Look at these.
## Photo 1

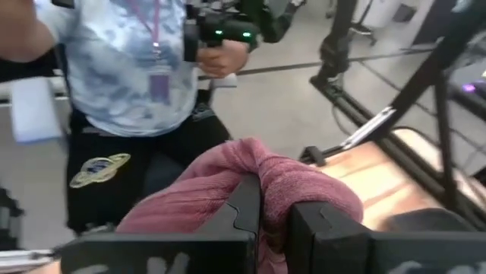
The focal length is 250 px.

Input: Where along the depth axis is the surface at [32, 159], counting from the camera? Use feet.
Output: 4.4
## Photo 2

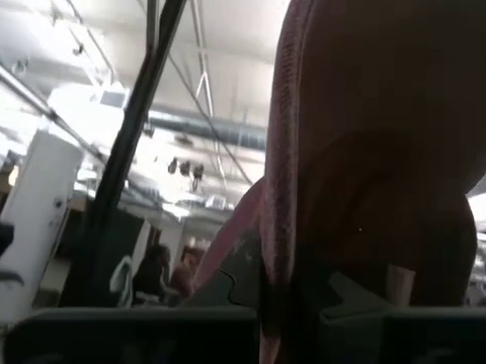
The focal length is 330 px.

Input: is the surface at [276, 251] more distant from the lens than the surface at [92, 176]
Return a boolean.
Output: False
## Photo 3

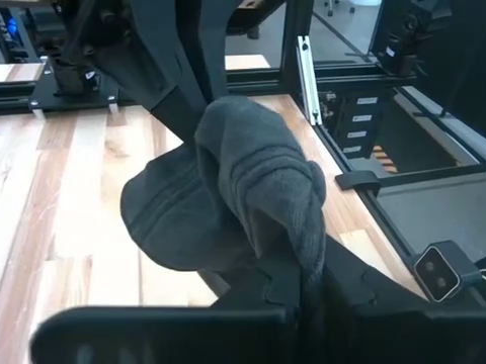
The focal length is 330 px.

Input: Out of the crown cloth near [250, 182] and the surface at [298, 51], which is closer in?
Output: crown cloth near [250, 182]
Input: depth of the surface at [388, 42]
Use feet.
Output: 2.1
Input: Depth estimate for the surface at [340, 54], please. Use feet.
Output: 9.8
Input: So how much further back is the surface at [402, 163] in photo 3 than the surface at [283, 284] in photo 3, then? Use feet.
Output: 5.8
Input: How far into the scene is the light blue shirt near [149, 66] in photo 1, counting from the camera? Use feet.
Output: 2.4
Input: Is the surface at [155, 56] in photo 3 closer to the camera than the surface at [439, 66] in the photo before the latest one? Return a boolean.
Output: True
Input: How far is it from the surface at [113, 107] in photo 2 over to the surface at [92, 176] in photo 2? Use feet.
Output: 3.8
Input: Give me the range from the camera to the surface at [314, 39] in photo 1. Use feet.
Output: 10.7
